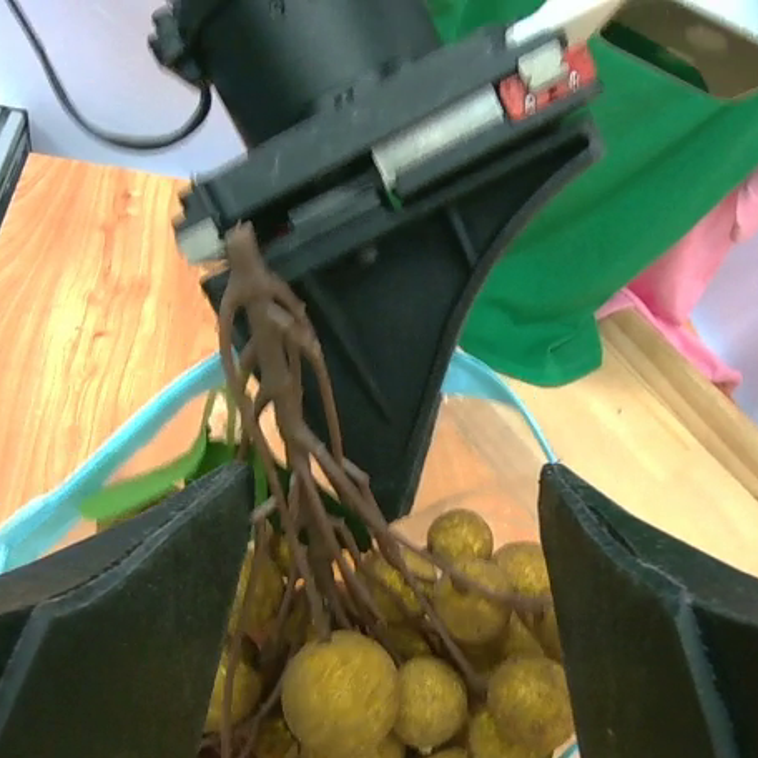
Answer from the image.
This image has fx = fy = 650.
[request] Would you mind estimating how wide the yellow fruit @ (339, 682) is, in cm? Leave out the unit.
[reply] 2.6
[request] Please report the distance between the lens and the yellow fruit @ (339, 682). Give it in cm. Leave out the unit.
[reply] 14.6
